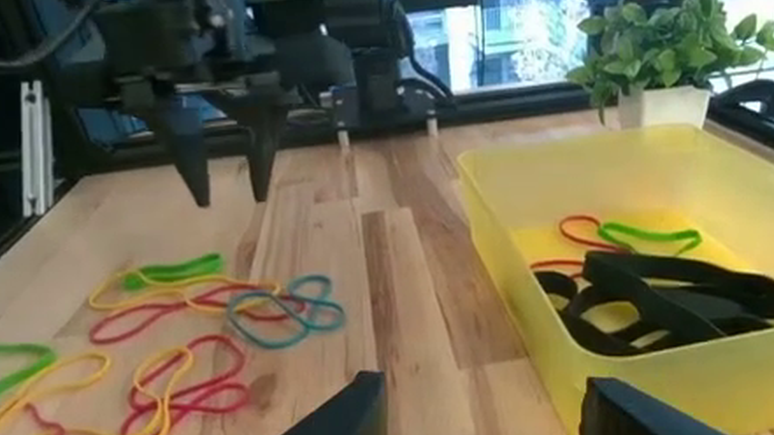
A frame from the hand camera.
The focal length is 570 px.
Left of the end effector or right of it, where's the yellow bin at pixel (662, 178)?
A: right B: left
Answer: A
Report the distance the yellow bin lies ahead of the fingertips along the gripper's heading.
A: 23.2 inches B: 14.0 inches C: 5.1 inches D: 8.5 inches
Answer: B
